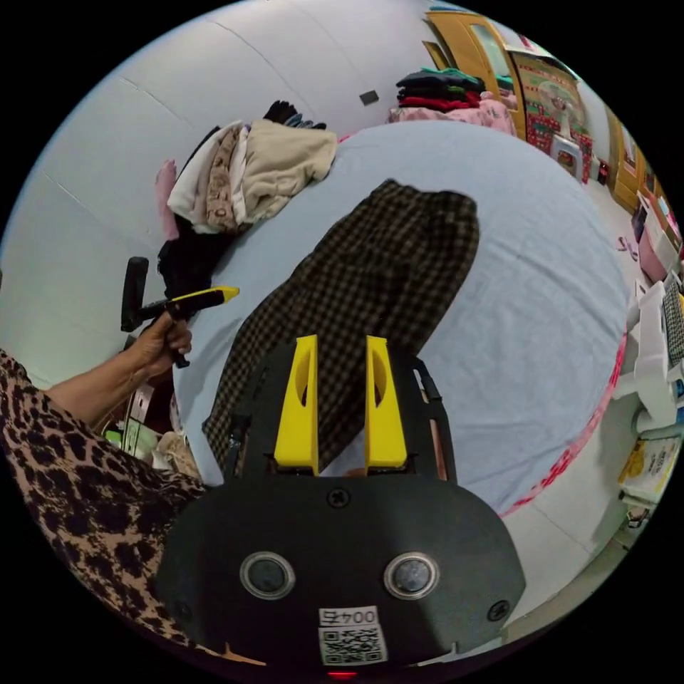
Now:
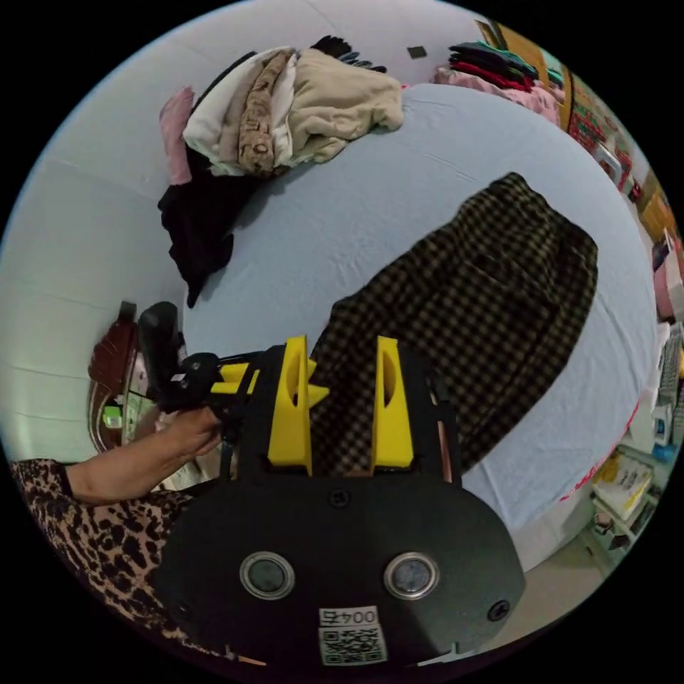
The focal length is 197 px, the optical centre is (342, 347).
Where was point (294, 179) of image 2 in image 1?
[253, 232]
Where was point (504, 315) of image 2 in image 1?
[362, 292]
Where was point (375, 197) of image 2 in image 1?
[295, 237]
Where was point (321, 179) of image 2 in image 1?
[268, 231]
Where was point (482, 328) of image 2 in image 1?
[344, 307]
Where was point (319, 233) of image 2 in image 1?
[258, 271]
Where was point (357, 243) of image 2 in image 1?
[277, 273]
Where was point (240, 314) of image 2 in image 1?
[207, 337]
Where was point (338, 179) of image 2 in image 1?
[277, 229]
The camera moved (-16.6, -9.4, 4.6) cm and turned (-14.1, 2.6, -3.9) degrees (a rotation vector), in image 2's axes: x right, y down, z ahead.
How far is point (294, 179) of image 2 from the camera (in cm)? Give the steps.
In image 1: (253, 232)
Lens distortion: too large to triangulate
Depth by eye ≈ 39.2 cm
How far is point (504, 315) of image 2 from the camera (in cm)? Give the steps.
In image 1: (362, 292)
Lens distortion: too large to triangulate
Depth by eye ≈ 18.4 cm
